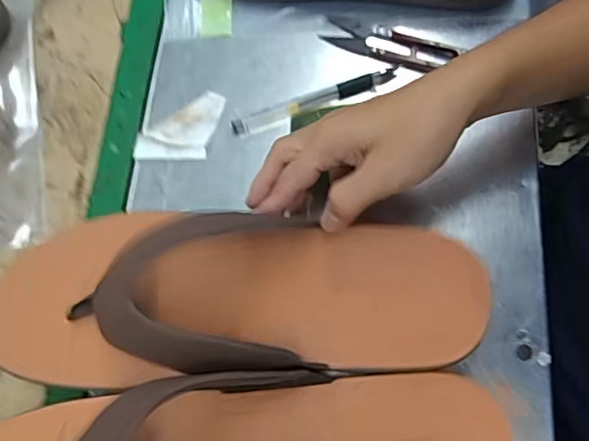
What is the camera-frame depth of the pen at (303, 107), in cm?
41.9
